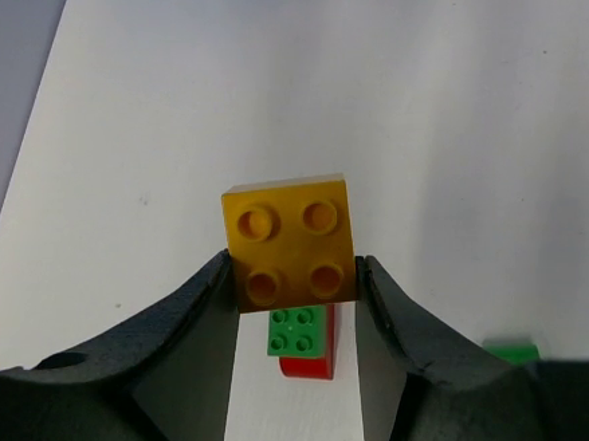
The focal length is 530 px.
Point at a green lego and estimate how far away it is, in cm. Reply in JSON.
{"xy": [298, 329], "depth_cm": 31.8}
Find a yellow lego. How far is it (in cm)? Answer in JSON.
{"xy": [286, 225], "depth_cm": 13.1}
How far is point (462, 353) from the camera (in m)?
0.080
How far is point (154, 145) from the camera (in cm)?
42.4
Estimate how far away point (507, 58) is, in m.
0.353
